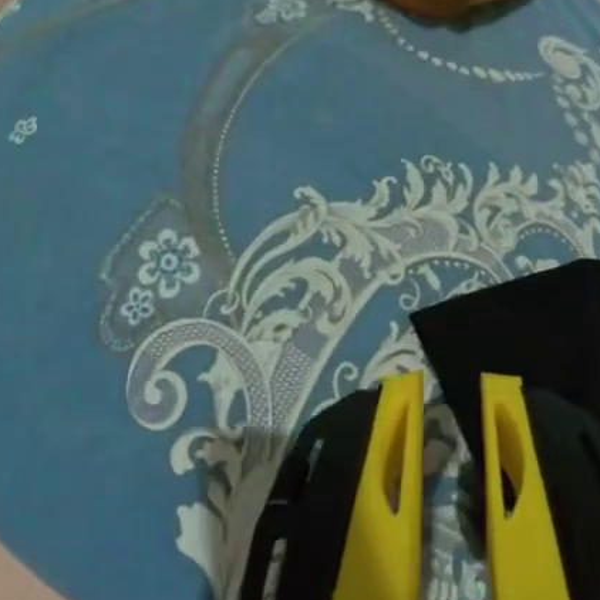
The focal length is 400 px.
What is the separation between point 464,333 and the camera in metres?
0.266

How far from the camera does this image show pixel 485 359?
260mm

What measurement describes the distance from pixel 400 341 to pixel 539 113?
12.70 inches

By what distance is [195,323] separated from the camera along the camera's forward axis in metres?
0.252

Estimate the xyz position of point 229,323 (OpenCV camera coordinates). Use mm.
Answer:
(-44, 13, 254)

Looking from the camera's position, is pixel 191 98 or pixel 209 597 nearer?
pixel 209 597

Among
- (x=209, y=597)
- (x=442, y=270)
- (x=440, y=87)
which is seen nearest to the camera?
(x=209, y=597)

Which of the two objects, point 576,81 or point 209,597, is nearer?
point 209,597

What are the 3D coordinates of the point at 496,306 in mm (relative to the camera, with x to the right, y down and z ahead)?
(145, 1, 277)

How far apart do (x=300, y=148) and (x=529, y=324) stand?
8.77 inches

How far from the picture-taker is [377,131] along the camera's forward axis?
32.4cm

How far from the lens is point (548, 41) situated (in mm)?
434

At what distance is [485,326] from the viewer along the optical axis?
27.0 cm

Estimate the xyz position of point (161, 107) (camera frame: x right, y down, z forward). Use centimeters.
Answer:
(-11.8, -15.3, 31.0)

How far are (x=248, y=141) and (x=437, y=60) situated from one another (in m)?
0.222

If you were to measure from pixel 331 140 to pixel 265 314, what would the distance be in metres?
0.152

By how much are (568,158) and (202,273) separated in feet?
1.217

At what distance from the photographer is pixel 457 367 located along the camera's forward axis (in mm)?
256

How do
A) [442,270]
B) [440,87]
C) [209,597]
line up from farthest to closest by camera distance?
[440,87]
[442,270]
[209,597]

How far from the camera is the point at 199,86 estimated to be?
32.2 cm

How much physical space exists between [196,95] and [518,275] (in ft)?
0.979

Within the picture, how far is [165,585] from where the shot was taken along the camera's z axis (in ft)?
0.639

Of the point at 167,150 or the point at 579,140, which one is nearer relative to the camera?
the point at 167,150
